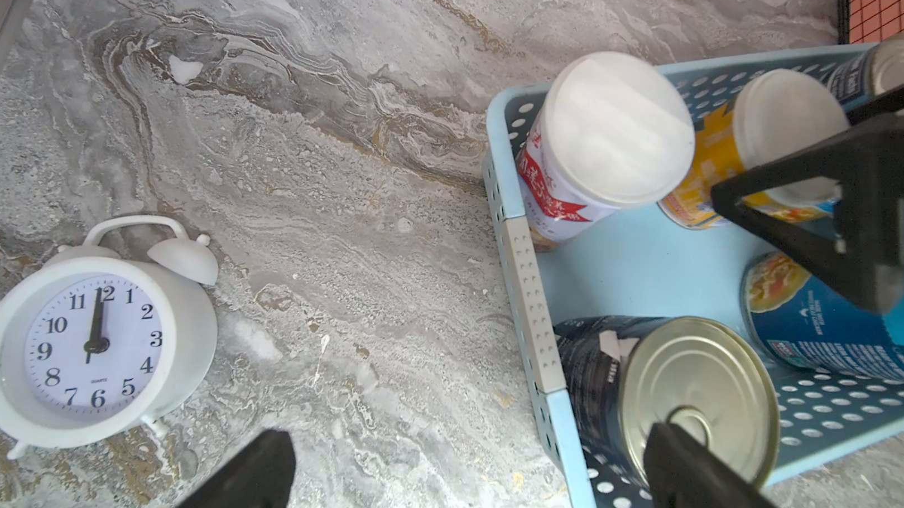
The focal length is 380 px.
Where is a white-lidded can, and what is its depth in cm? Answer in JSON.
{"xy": [604, 157], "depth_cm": 15.3}
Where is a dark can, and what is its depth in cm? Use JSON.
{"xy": [648, 368], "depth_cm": 15.5}
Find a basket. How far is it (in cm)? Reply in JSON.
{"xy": [641, 266], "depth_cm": 27.7}
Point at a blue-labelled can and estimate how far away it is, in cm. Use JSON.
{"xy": [879, 352], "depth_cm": 20.6}
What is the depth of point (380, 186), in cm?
25.9
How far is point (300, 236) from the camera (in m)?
0.244
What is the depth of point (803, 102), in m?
0.178
